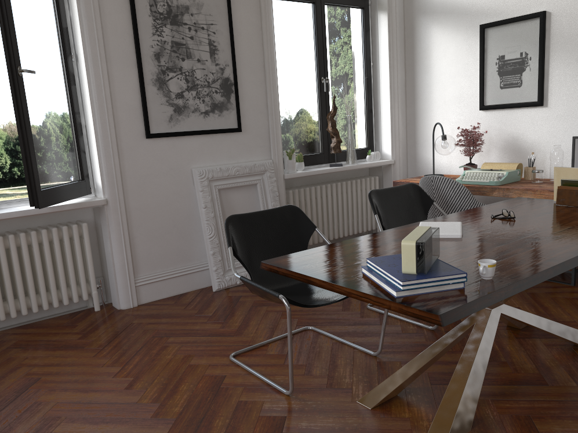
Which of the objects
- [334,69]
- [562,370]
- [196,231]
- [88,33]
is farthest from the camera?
[334,69]

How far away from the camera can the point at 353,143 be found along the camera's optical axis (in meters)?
5.55

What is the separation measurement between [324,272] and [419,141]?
13.4ft

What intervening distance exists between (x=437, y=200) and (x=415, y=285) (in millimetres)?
2550

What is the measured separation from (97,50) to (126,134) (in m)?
0.64

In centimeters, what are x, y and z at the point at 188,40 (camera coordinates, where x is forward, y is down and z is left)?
(424, -144, 82)

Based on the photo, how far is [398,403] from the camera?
2.48 m

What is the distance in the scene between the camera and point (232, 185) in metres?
4.58

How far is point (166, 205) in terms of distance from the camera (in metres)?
4.27

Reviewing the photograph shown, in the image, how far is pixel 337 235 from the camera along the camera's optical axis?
5.63 m

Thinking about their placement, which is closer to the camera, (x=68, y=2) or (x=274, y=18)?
(x=68, y=2)

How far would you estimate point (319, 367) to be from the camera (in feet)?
9.53

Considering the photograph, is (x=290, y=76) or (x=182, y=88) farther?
(x=290, y=76)

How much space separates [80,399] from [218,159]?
238cm

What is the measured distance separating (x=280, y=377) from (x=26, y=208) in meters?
2.25

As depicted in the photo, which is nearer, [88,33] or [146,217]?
[88,33]

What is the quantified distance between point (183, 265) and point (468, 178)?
8.66 ft

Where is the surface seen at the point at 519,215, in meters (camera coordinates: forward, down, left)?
(3.03, 0.00, -1.36)

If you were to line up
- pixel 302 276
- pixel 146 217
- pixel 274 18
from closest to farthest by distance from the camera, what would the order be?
1. pixel 302 276
2. pixel 146 217
3. pixel 274 18

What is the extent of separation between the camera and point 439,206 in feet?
13.7

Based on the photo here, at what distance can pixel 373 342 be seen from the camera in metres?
3.19

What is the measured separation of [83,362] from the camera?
3.18m

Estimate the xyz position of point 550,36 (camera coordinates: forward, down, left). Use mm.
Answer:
(4530, -1577, -2292)
